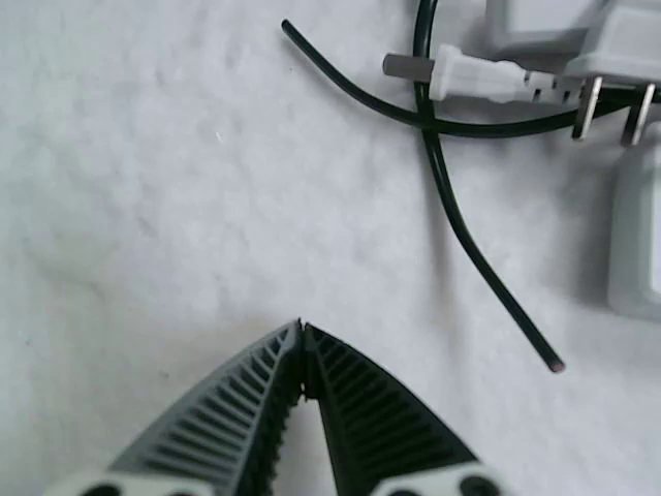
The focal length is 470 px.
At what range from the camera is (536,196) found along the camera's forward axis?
0.454 ft

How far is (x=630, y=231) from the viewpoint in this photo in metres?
0.12

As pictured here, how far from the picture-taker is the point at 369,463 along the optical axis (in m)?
0.08

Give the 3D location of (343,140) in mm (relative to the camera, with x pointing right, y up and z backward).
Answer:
(4, 35, -151)

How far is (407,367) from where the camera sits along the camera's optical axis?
13.6 cm

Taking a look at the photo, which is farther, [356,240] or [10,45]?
[10,45]

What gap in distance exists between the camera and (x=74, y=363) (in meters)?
0.15

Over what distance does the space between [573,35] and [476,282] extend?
7.0cm

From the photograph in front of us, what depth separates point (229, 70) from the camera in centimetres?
16.1

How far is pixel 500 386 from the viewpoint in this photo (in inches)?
5.18

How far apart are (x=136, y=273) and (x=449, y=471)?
0.12m

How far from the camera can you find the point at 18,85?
0.571 ft

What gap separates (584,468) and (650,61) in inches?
4.07

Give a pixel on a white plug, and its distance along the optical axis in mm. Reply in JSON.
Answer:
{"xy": [480, 78], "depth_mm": 126}

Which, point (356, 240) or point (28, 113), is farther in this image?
point (28, 113)

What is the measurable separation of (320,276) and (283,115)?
56 mm

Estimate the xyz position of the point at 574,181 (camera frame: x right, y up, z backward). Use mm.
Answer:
(71, 20, -138)

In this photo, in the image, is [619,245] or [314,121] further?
[314,121]

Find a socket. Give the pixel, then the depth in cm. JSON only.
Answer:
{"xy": [635, 238], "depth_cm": 12.1}
